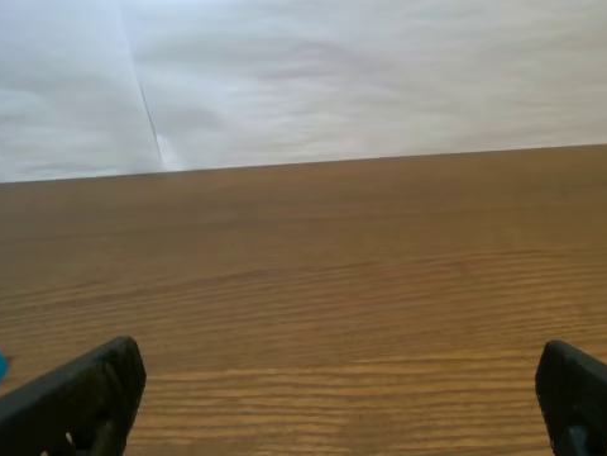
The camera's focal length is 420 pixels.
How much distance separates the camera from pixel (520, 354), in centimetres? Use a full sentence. From the viewpoint of this photo, pixel (520, 354) is 29.8 centimetres away.
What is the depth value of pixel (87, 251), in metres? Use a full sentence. The estimated depth of pixel (87, 251) from the camera is 0.476 metres.
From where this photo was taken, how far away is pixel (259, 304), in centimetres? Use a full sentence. Relative to the camera, pixel (259, 304) sits at a depth of 37.5 centimetres.
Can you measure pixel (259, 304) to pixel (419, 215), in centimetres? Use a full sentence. Measured in 3D, the distance from pixel (259, 304) to pixel (419, 215) is 21.9 centimetres.
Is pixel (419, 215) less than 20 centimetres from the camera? No.
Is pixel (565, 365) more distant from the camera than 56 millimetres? Yes.
